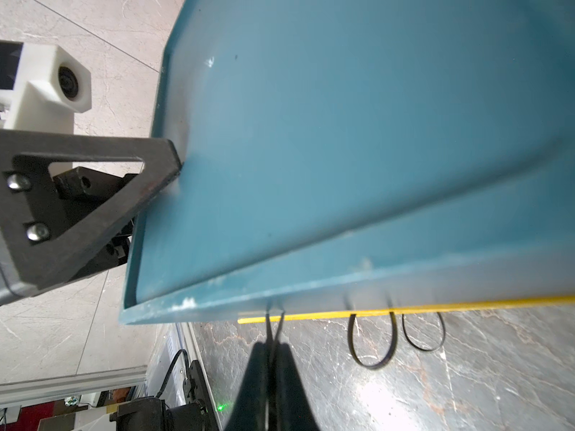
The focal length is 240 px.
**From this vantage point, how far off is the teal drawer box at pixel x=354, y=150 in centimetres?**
Roughly 5.3cm from the viewpoint.

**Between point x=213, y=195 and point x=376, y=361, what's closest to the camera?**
It's point x=213, y=195.

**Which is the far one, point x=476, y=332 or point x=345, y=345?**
Point x=345, y=345 is deeper.

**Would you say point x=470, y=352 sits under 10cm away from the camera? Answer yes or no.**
No.

